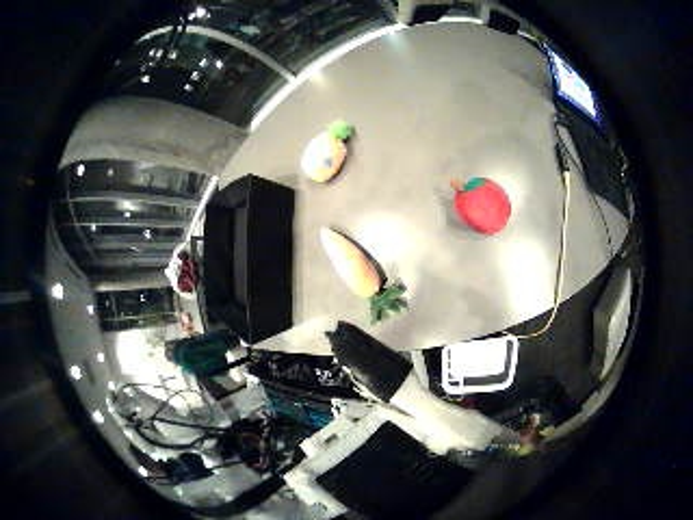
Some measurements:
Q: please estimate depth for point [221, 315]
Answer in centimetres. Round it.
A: 45 centimetres.
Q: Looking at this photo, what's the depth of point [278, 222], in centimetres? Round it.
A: 38 centimetres.
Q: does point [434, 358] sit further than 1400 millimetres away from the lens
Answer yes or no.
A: No.
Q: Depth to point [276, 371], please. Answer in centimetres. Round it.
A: 48 centimetres.
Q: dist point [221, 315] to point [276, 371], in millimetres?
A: 274 millimetres.
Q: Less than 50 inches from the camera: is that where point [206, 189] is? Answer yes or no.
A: No.
